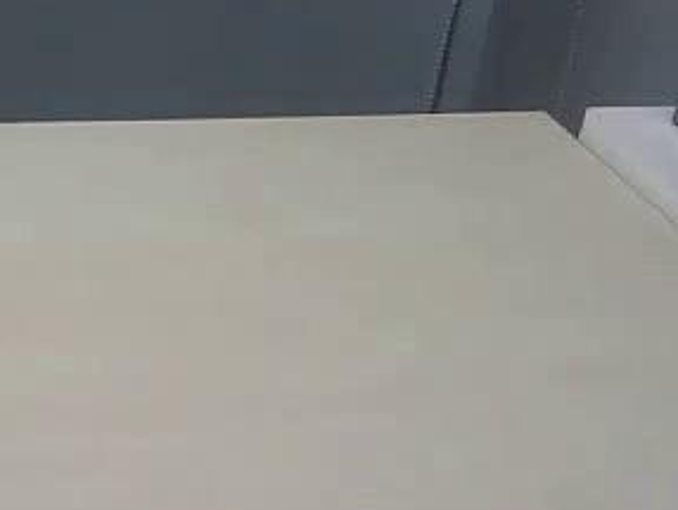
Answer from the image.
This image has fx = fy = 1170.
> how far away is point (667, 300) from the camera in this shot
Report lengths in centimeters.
55.8
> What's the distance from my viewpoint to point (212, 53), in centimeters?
88.7
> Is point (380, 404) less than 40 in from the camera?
Yep
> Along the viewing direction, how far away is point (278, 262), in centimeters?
54.8
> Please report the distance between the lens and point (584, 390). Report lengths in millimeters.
488
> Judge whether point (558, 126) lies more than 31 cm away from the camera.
Yep
